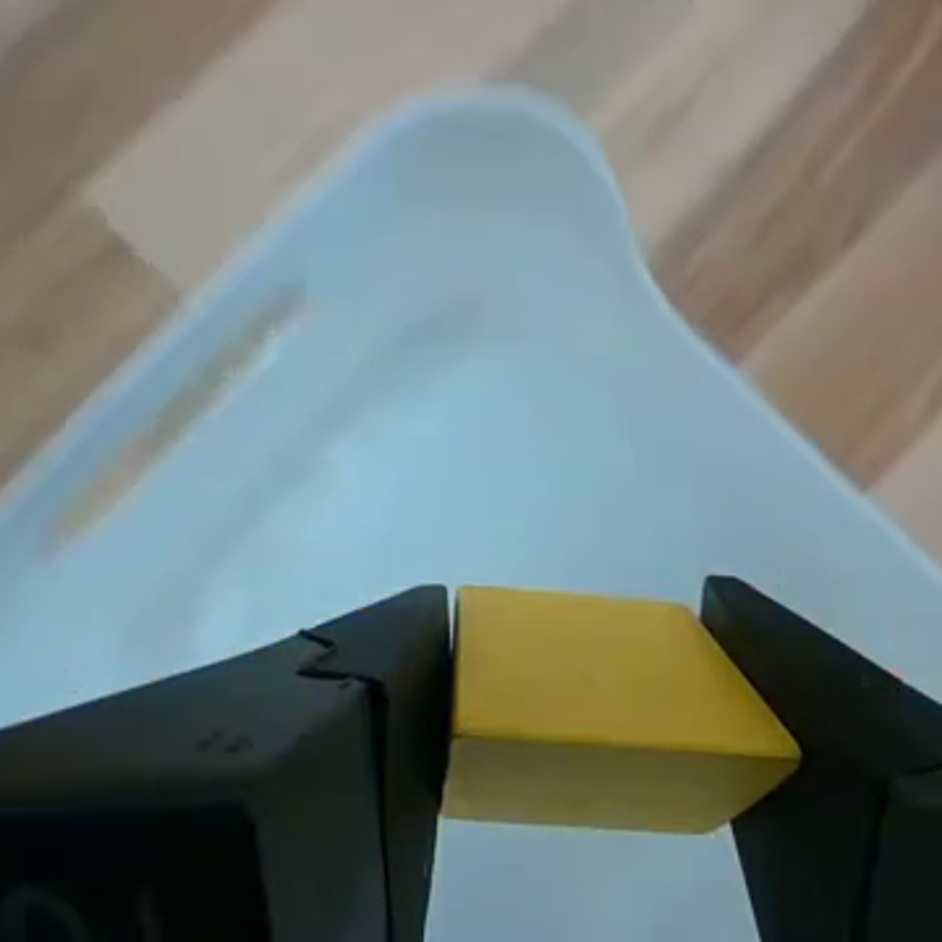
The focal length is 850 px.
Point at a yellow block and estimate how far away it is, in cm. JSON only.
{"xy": [592, 707], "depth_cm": 7.6}
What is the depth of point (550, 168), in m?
0.20
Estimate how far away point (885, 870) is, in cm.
6.1
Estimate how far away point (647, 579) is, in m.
0.20
